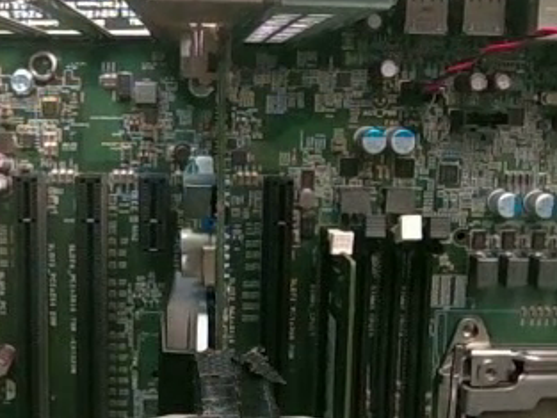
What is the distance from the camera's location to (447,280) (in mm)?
247

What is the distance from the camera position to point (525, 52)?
0.773 ft

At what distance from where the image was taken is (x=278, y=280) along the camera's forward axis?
23.7 centimetres

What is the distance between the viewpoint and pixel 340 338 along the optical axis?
237 mm

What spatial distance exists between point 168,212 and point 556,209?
130mm

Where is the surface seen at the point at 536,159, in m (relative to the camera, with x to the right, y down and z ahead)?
(0.086, -0.017, 0.244)

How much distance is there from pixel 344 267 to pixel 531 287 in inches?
2.81

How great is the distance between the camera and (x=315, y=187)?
237mm

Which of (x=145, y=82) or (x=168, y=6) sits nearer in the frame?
(x=168, y=6)

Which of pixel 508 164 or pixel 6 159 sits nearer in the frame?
pixel 6 159

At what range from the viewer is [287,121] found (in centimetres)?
23.2

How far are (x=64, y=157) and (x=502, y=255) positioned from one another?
0.15 m

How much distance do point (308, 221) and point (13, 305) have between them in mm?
103

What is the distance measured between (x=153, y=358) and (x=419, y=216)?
0.10m

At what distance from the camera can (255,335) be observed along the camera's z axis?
241mm

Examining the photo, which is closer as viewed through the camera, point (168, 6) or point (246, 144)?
point (168, 6)

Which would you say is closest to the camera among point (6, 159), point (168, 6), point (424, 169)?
point (168, 6)

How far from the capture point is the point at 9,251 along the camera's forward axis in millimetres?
226

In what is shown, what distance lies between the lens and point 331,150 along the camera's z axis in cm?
23.6

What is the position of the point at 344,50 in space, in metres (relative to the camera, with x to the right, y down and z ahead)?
(0.021, -0.052, 0.231)

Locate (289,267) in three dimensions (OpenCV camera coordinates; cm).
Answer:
(0.3, 1.9, 23.7)

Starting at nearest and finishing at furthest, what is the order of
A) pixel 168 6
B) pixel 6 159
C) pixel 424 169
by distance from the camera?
pixel 168 6
pixel 6 159
pixel 424 169
